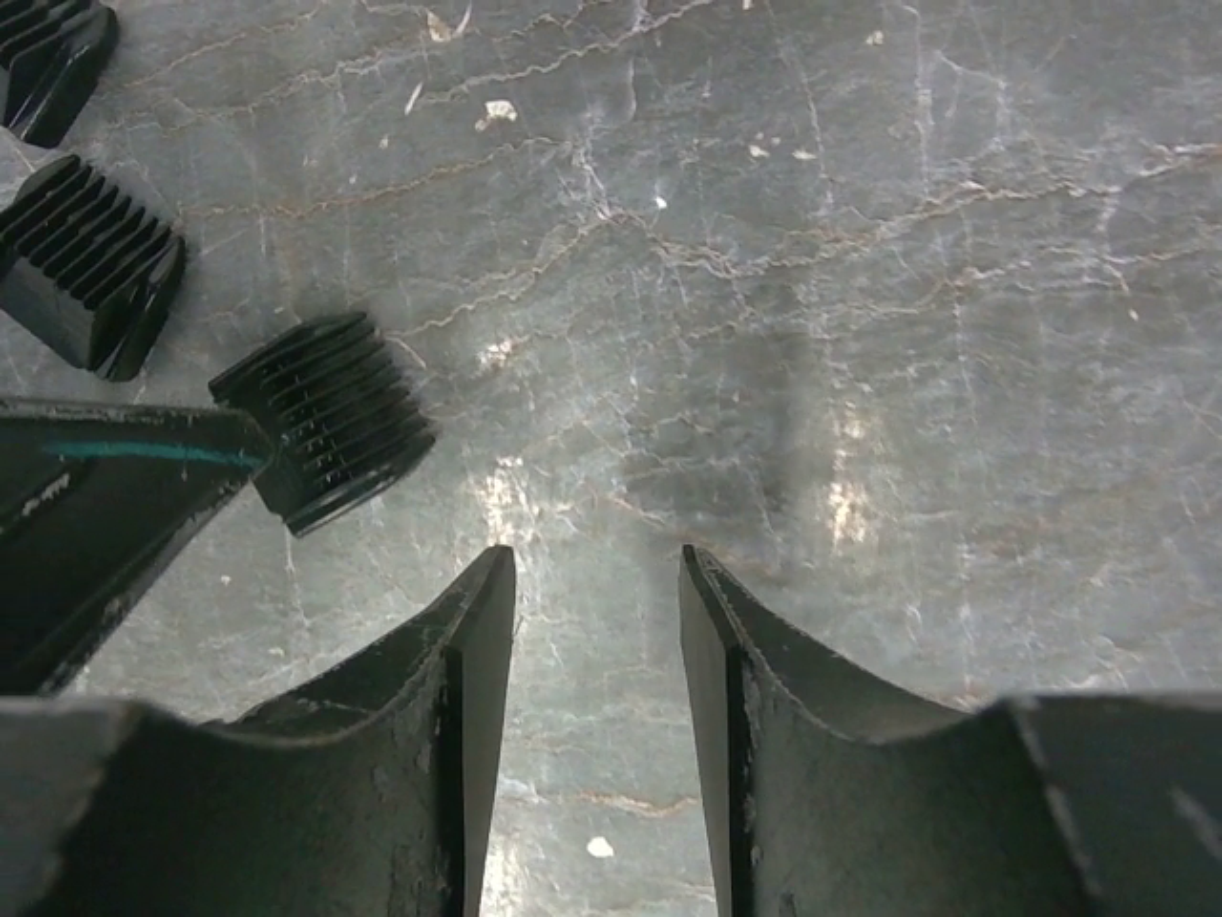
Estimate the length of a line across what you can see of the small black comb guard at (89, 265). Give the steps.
Actual span ≈ 4.6 cm
Endpoints: (36, 335), (137, 205)
Span in the image = √((137 − 36)² + (335 − 205)²) = 165 px
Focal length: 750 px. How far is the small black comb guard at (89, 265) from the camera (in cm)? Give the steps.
Distance = focal length × actual span ÷ span in the image = 750 × 4.6 ÷ 165 = 20.9 cm
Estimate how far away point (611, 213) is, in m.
0.184
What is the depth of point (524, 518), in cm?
20.3
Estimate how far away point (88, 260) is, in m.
0.201
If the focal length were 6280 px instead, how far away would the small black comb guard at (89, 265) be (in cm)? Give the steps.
Distance = focal length × actual span ÷ span in the image = 6280 × 4.6 ÷ 165 = 175.1 cm
